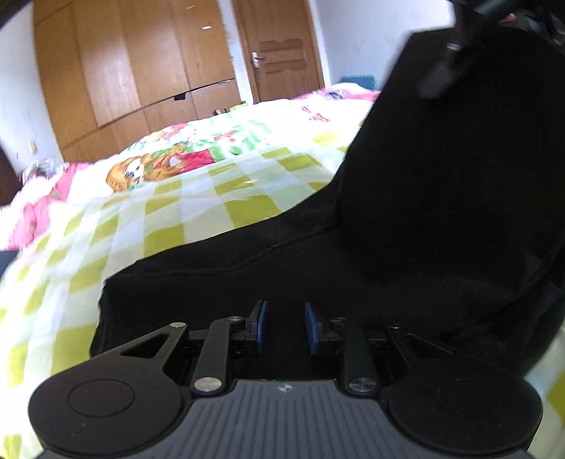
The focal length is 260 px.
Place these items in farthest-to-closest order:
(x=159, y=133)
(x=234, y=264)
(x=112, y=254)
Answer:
1. (x=159, y=133)
2. (x=112, y=254)
3. (x=234, y=264)

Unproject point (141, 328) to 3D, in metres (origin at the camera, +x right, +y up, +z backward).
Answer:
(-0.098, -0.059, -0.155)

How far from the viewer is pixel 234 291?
6.72 inches

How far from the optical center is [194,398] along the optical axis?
0.054 metres

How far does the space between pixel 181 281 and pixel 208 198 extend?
192 millimetres

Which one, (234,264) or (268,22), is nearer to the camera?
(234,264)

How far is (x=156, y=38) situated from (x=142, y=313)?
2331mm

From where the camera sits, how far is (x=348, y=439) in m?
0.040

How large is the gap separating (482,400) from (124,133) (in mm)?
2413

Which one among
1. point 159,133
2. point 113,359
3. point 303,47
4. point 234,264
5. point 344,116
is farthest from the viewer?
point 303,47

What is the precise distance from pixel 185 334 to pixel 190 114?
229.7cm

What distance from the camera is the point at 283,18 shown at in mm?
2140

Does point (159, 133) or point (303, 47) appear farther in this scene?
point (303, 47)

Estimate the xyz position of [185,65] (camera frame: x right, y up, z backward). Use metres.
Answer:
(-0.810, 1.463, -1.689)

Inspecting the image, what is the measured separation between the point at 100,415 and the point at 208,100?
7.751 feet

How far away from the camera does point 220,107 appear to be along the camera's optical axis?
6.632 ft

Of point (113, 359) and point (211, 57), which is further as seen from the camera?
point (211, 57)

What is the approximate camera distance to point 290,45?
7.730ft

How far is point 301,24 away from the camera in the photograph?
224.5 centimetres

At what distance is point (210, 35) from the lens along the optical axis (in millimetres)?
1626

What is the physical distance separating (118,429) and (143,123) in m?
2.344

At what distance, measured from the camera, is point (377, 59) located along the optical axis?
1.917m

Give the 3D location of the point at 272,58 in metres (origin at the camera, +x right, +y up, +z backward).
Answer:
(-0.125, 2.028, -2.373)
